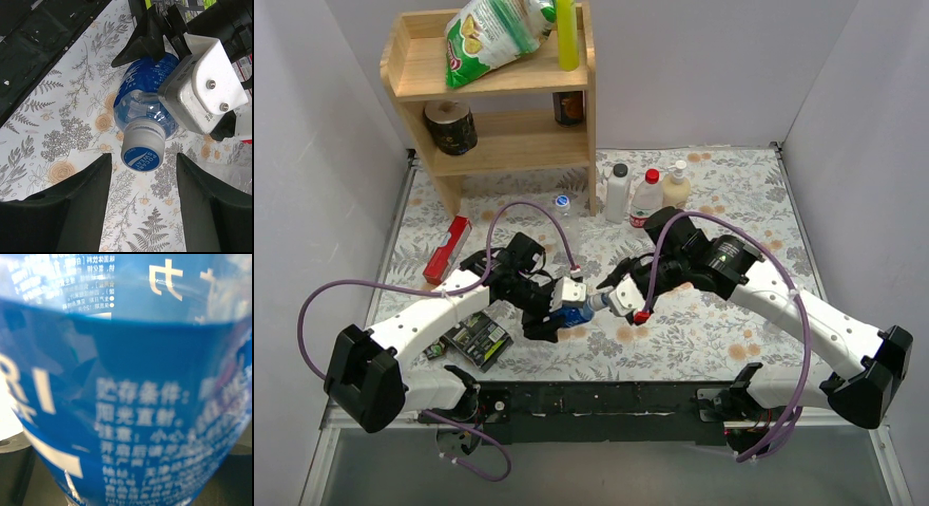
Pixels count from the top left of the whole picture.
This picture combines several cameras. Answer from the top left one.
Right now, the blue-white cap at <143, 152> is 1.0 centimeters from the gripper tips.
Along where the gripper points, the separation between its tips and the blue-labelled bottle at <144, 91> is 4.7 centimeters.
